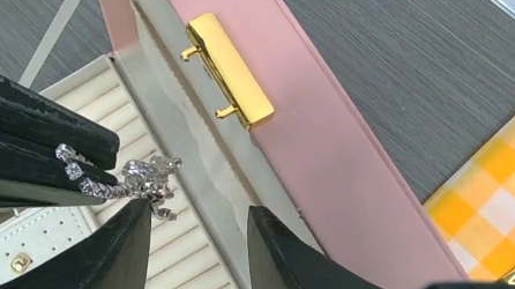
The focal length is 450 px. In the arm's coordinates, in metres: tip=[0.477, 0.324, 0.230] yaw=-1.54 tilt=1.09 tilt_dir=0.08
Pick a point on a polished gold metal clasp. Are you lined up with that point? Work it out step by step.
Polished gold metal clasp: at (222, 59)
Where the gripper would land, going straight down: (222, 234)
Error right in the picture ≈ 0.012 m
Error up in the picture ≈ 0.035 m
Picture right, in the arm's axes = (cos(yaw), sin(yaw)) = (cos(-1.54), sin(-1.54)) = (0.031, -1.000)
Picture up, in the arm's axes = (-sin(yaw), cos(yaw)) = (1.000, 0.031)
Move = error right × picture right + error up × picture up = 0.012 × (0.031, -1.000) + 0.035 × (1.000, 0.031) = (0.035, -0.011) m
Goal = tip + move = (0.477, 0.324) + (0.035, -0.011) = (0.512, 0.313) m
Distance to move = √(0.035² + (-0.011)²) = 0.037 m
Lined up (within 0.02 m)? 0.037 ≥ 0.02, so no
